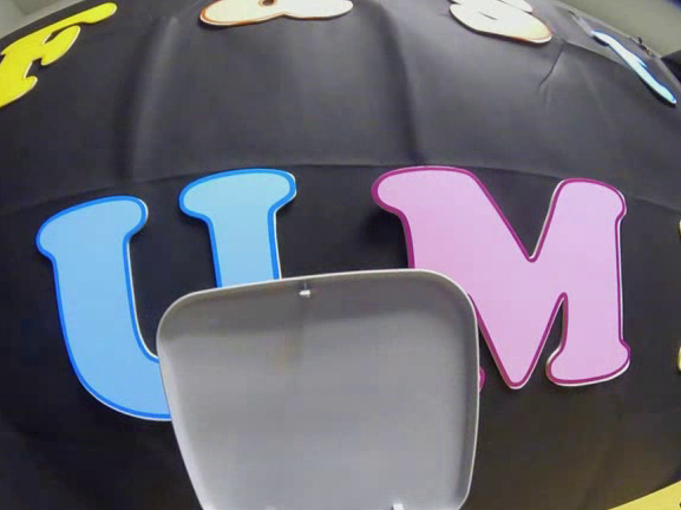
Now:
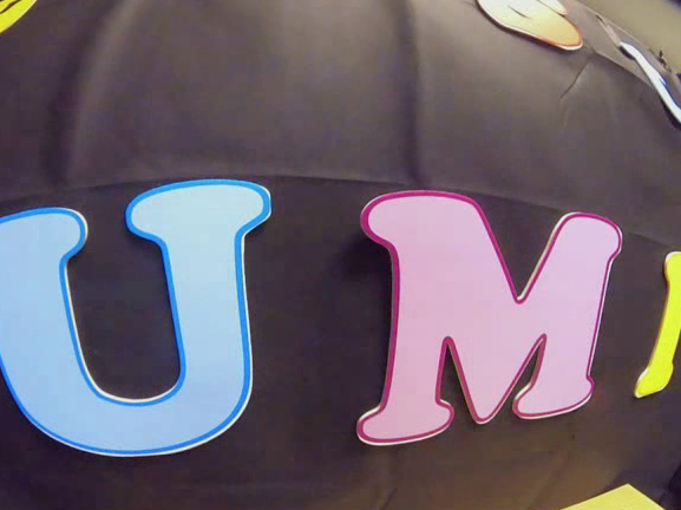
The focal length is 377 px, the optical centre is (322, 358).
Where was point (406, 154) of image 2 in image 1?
[406, 140]
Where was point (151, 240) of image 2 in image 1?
[200, 218]
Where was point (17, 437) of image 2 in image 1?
[68, 412]
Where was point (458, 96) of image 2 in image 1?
[444, 90]
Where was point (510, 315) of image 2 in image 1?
[525, 274]
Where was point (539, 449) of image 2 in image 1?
[586, 430]
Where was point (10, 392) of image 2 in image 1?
[69, 359]
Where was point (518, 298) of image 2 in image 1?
[530, 257]
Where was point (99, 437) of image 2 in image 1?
[148, 401]
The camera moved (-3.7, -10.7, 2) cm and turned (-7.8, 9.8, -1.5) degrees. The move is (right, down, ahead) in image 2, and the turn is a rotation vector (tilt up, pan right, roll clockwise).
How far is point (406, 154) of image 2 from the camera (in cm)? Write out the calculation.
In image 1: (406, 140)
Lens distortion: too large to triangulate
Depth: about 31.1 cm
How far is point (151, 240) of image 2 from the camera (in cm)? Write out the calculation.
In image 1: (200, 218)
Lens distortion: too large to triangulate
Depth: about 30.6 cm
